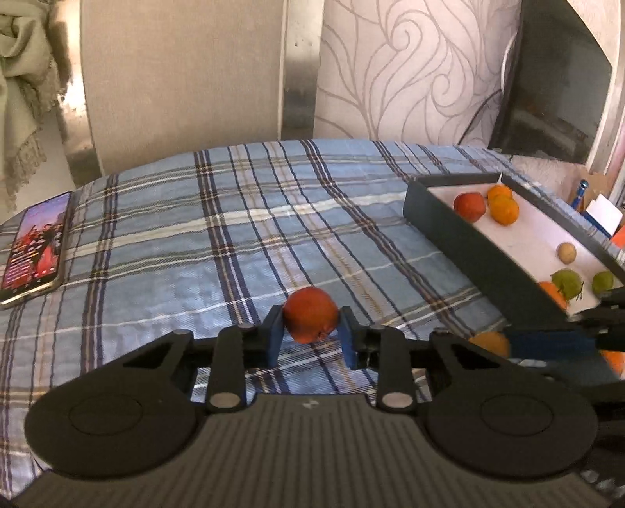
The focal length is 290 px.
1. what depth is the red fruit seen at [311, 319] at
Approx. 141 millimeters
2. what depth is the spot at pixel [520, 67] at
Approx. 437 millimeters
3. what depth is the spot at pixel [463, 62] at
Approx. 496 millimeters
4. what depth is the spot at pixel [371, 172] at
Approx. 336 millimeters
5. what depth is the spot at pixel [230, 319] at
Approx. 172 millimeters
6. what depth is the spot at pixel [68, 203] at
Approx. 242 millimeters
